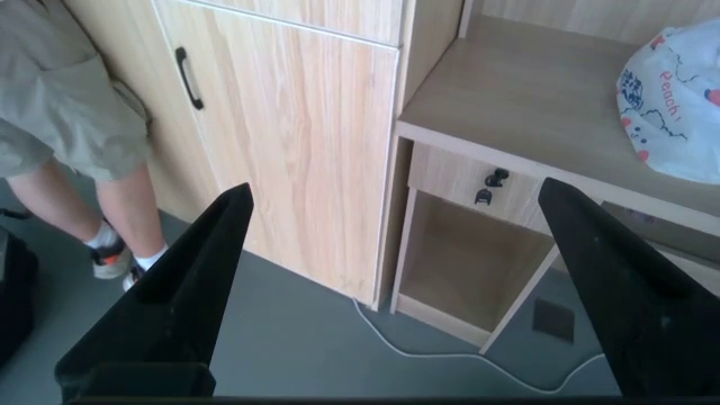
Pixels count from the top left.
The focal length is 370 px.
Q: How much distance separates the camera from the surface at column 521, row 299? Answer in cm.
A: Depth: 74.0 centimeters.
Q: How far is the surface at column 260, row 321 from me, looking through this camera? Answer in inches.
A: Roughly 39.5 inches.
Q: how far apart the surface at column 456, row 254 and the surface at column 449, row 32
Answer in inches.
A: About 23.2 inches, straight-line.
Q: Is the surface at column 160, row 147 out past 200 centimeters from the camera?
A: No.
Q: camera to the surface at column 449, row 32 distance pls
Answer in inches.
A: Its depth is about 25.5 inches.
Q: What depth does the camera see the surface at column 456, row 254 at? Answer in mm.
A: Looks like 1025 millimeters.
